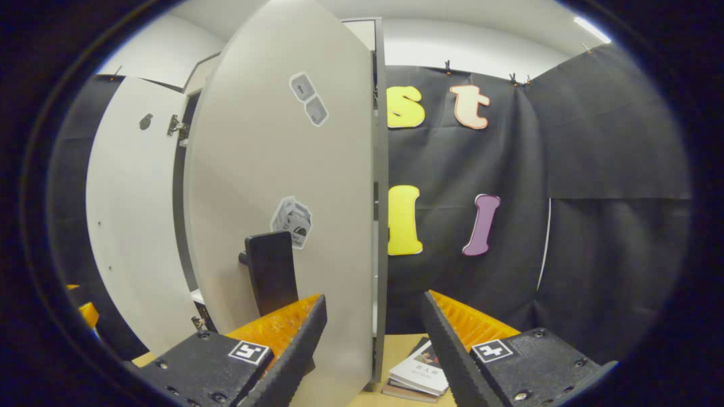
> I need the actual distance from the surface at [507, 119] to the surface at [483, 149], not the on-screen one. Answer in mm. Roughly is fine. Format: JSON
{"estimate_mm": 249}
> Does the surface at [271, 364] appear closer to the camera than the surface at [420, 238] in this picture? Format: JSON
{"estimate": true}
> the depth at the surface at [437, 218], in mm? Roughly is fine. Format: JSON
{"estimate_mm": 841}
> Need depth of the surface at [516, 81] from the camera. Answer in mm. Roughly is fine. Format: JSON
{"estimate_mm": 760}
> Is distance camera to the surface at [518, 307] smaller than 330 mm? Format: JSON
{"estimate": false}
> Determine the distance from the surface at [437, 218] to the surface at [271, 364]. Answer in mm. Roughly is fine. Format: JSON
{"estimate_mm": 853}
